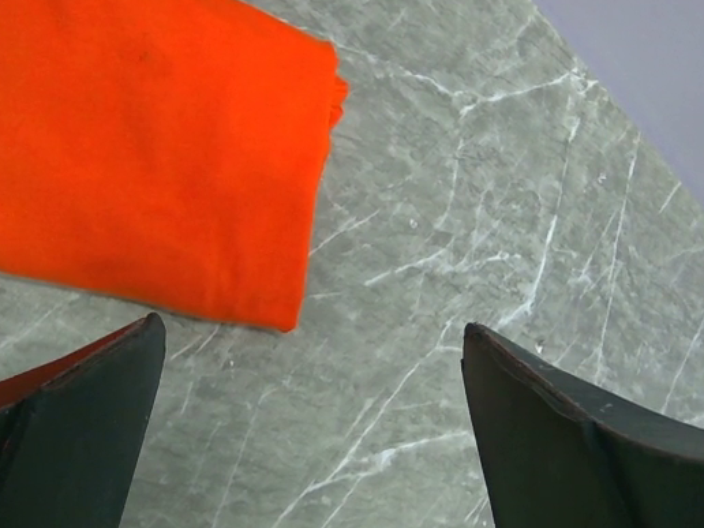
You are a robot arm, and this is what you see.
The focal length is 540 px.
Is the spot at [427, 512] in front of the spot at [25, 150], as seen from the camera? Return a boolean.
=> False
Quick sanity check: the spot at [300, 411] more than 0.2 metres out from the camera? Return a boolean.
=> True
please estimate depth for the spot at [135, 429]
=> About 0.128 metres.
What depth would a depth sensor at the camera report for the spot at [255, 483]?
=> About 0.344 metres.
